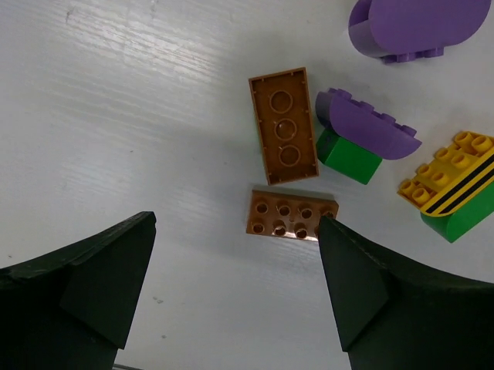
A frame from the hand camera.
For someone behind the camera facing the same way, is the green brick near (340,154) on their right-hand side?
yes
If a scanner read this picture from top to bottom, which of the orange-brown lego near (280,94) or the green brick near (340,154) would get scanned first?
the orange-brown lego
